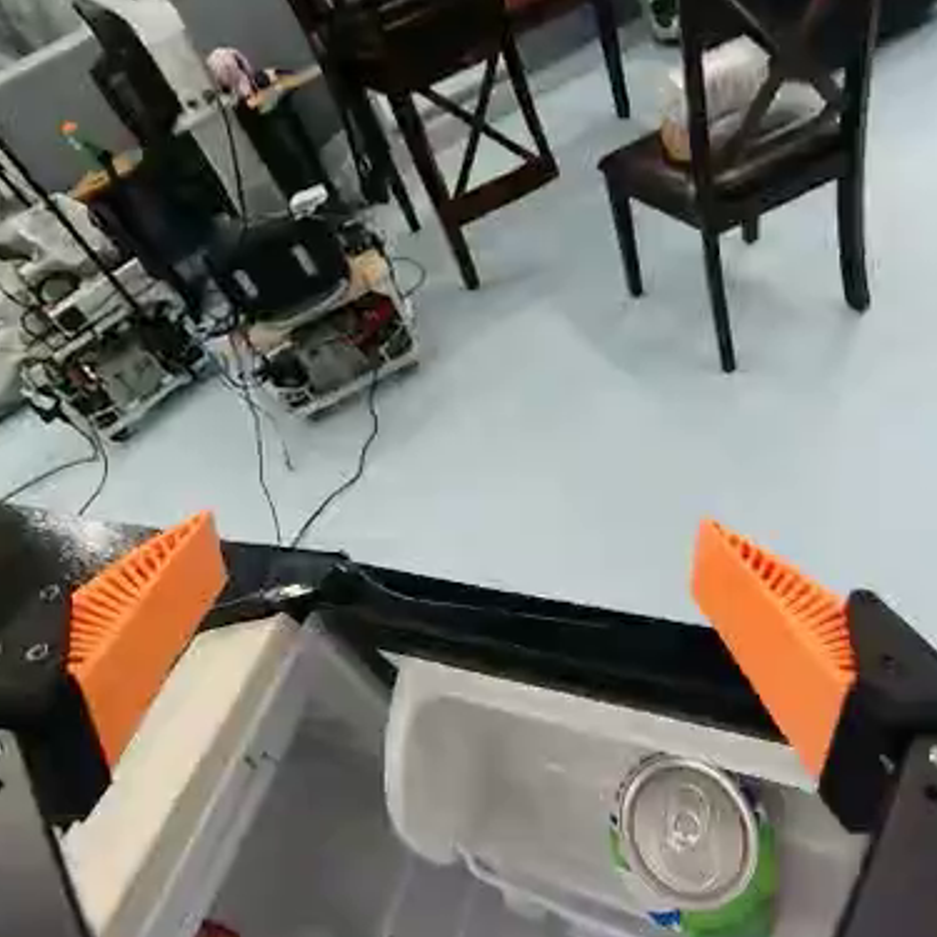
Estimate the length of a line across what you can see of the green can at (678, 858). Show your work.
Actual size ≈ 6.1 cm
Opposite edges: (613, 858), (775, 858)
Apparent size = 775 - 613 = 162 px
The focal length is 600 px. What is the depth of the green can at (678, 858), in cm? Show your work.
Depth = focal length × actual size / apparent size = 600 × 6.1 / 162 = 22.6 cm
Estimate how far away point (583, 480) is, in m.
1.344
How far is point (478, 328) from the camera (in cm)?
194.5
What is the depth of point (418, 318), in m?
2.114
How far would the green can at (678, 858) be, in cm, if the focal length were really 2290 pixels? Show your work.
Depth = focal length × actual size / apparent size = 2290 × 6.1 / 162 = 86.2 cm
